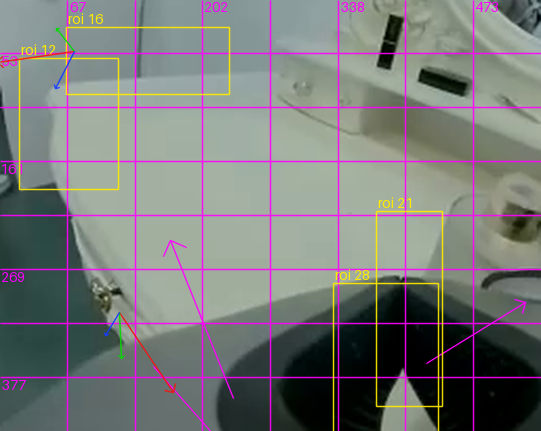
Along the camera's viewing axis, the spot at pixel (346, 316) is 0.09m out.
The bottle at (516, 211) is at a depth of 0.11m.
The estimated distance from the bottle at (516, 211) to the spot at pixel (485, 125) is 0.20m.
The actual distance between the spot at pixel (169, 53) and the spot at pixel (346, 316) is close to 1.31m.
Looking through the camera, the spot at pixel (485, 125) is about 0.25m away.
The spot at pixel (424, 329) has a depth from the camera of 0.09m.
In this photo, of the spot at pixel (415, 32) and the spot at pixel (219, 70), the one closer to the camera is the spot at pixel (415, 32).
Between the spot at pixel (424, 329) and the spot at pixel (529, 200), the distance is 0.08m.
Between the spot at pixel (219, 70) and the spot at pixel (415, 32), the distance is 0.67m.
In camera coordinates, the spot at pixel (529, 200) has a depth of 0.11m.
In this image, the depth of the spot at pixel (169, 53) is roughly 1.16m.
